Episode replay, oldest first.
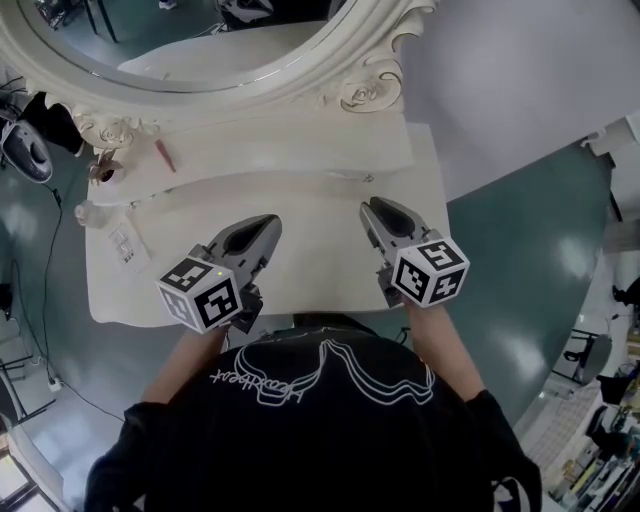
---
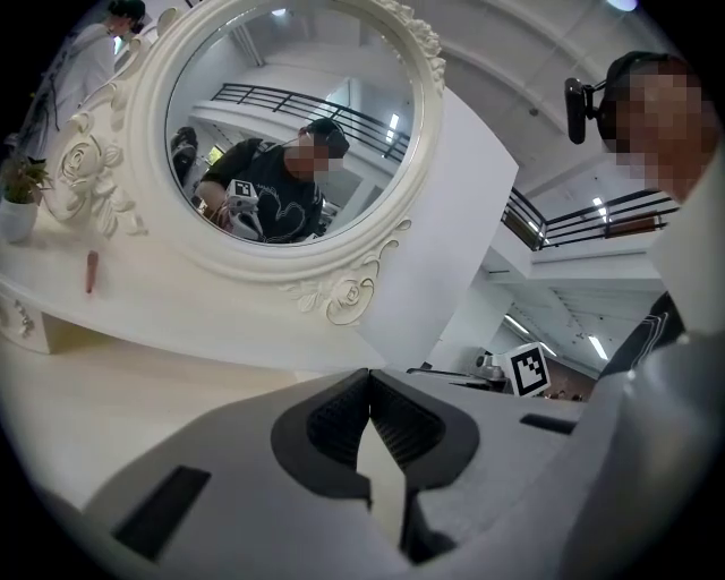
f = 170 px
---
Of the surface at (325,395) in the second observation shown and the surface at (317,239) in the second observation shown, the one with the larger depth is the surface at (317,239) in the second observation shown.
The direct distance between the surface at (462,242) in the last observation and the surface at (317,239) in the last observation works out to 63.3 cm.
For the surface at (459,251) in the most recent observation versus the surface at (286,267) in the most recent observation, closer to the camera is the surface at (286,267) in the most recent observation.
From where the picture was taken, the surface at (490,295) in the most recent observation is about 321.3 cm away.
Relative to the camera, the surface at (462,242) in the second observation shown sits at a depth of 66.3 cm.
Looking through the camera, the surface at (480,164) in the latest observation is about 61.9 cm away.
